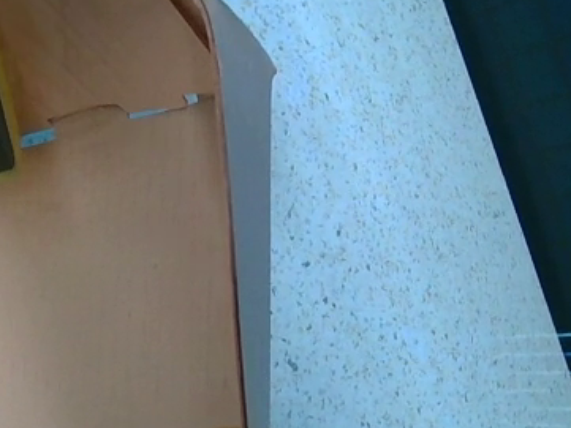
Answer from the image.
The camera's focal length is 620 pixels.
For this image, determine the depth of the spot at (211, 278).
Close to 126 millimetres.
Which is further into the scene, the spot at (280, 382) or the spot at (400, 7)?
The spot at (400, 7), by depth.
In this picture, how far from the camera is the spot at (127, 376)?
Looks like 130 millimetres.
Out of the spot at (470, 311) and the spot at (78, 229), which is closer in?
the spot at (78, 229)
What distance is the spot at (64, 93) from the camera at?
It's 137 millimetres away.
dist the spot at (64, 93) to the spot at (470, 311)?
Estimated: 325 millimetres.
